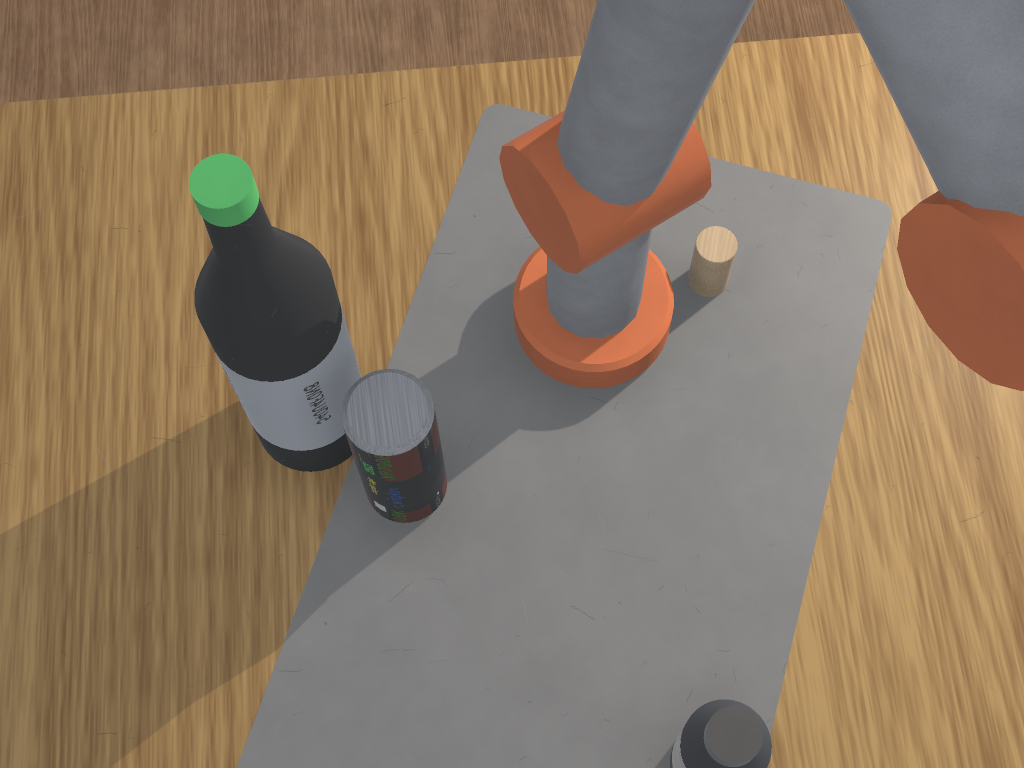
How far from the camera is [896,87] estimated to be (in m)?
0.483

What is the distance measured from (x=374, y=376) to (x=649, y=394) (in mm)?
220

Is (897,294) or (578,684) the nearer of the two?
(578,684)

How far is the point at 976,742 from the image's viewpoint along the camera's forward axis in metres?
0.847

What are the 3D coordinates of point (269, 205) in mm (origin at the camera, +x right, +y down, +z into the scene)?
(-173, -127, 1000)

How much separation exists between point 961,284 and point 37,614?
0.617 m

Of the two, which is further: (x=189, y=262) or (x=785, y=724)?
(x=189, y=262)

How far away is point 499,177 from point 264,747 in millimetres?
424

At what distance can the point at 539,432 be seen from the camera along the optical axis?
0.929 metres

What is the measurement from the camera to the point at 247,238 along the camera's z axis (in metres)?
0.683

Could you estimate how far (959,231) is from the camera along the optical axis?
1.671ft

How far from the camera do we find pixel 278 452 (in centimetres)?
89.8

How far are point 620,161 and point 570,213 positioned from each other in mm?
56

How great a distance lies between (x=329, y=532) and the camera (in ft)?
2.965

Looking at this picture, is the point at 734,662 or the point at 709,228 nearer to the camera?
the point at 734,662

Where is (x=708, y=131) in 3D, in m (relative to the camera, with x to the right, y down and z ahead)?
(0.143, -0.183, 1.019)

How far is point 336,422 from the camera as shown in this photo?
34.04 inches
